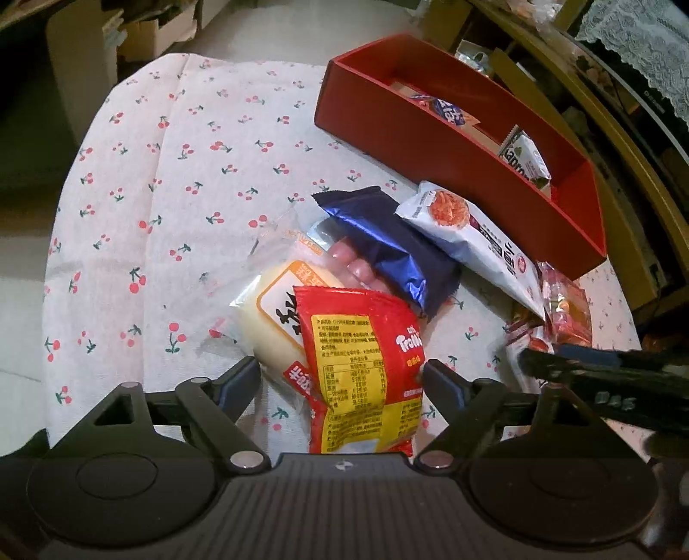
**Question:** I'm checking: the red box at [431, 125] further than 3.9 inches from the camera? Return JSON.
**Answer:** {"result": true}

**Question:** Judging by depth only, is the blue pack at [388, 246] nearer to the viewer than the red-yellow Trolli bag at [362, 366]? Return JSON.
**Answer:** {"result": false}

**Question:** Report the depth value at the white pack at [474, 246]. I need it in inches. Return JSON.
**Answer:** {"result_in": 8.3}

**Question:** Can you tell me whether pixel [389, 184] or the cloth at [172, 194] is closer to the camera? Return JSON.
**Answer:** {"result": "cloth at [172, 194]"}

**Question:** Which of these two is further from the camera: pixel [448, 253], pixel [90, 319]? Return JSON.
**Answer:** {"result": "pixel [448, 253]"}

